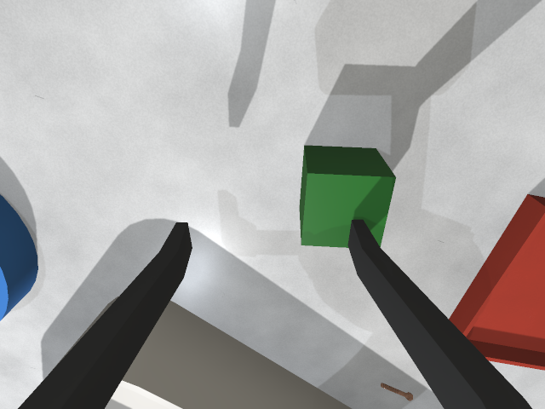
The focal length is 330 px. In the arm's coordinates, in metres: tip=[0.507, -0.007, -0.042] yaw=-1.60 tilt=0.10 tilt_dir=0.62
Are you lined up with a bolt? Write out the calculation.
Bolt: at (398, 391)
Where the gripper would land: (274, 192)
Error right in the picture ≈ 0.088 m
Error up in the picture ≈ -0.154 m
Picture right, in the arm's axes = (cos(yaw), sin(yaw)) = (cos(-1.60), sin(-1.60)) = (-0.029, -1.000)
Picture up, in the arm's axes = (-sin(yaw), cos(yaw)) = (1.000, -0.029)
Move = error right × picture right + error up × picture up = 0.088 × (-0.029, -1.000) + (-0.154) × (1.000, -0.029) = (-0.157, -0.084) m
Target = tip + move = (0.507, -0.007) + (-0.157, -0.084) = (0.350, -0.091) m
Distance to move = √((-0.157)² + (-0.084)²) = 0.178 m
Lined up (within 0.02 m)? 0.178 ≥ 0.02, so no
